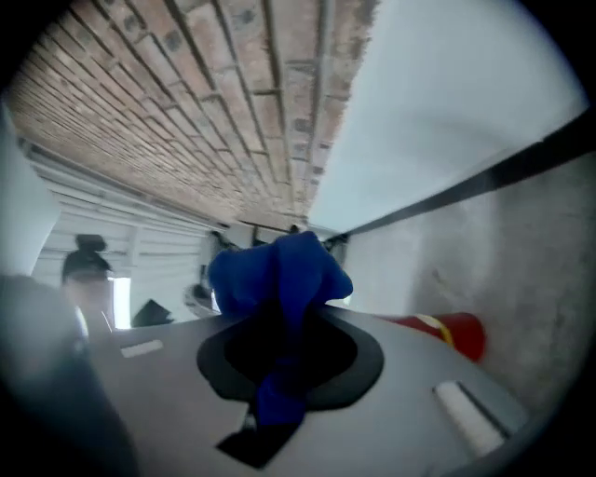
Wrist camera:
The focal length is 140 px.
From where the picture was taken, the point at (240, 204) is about 104.3 centimeters away.
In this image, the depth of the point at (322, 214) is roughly 77.4 centimeters.
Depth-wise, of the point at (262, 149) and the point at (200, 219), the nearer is the point at (262, 149).
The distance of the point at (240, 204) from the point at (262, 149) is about 77.6 centimeters.
